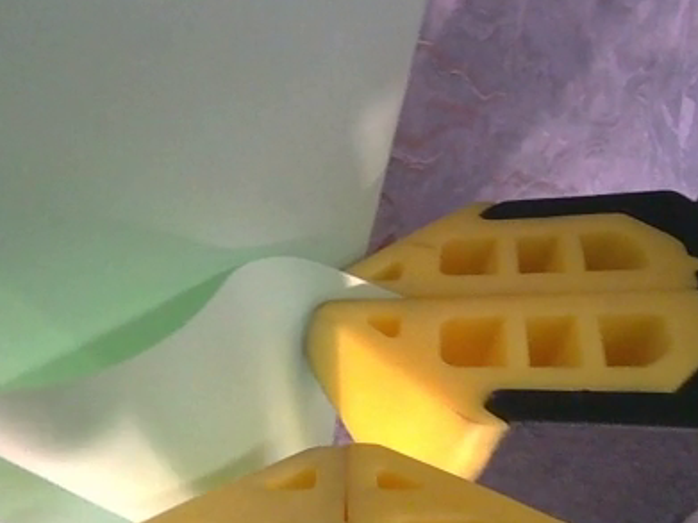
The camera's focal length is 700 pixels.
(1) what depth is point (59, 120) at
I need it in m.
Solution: 0.078 meters.
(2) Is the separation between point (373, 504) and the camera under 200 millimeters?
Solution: Yep.
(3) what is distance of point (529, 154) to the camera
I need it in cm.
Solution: 18.8 centimeters.
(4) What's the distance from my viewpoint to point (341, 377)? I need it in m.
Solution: 0.121 meters.
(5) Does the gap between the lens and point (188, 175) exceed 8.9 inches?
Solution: Nope.
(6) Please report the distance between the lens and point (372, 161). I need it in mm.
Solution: 130 millimeters.
